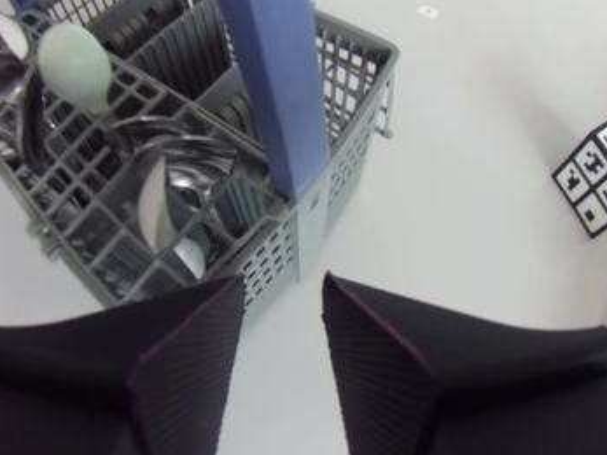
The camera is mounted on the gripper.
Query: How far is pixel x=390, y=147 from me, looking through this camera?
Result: 27.2 cm
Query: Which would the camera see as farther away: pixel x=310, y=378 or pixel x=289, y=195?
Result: pixel x=310, y=378
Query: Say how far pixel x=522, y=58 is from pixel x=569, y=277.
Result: 20.8 cm
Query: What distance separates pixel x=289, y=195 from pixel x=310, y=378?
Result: 13.0 cm
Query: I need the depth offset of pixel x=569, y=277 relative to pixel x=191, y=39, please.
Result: 4.2 cm
